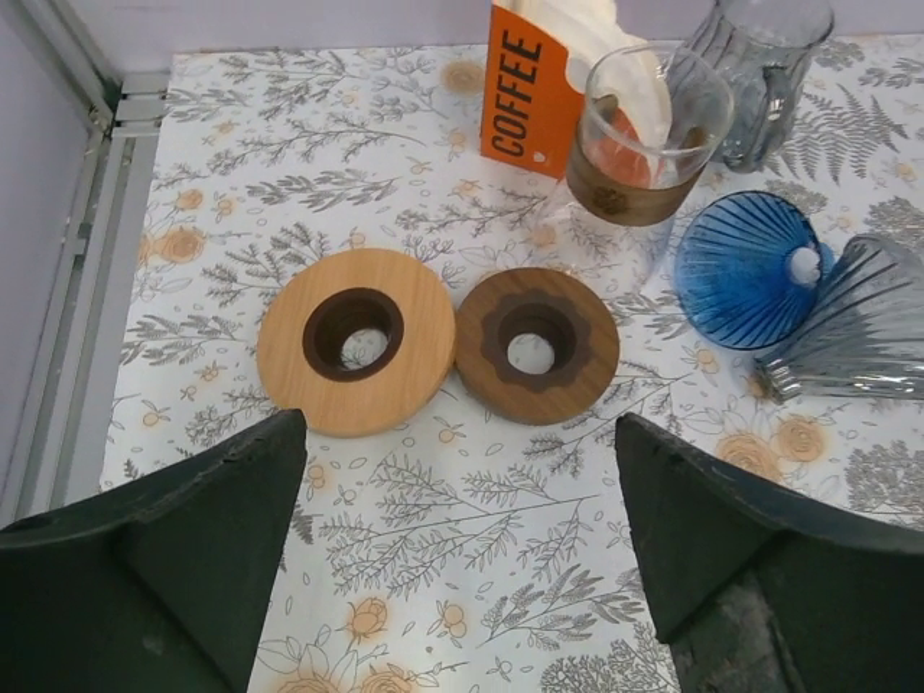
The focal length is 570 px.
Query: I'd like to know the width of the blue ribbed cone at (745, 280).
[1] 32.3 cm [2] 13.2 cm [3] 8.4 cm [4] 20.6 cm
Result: 3
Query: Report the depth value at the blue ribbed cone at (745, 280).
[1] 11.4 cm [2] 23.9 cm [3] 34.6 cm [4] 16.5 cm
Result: 3
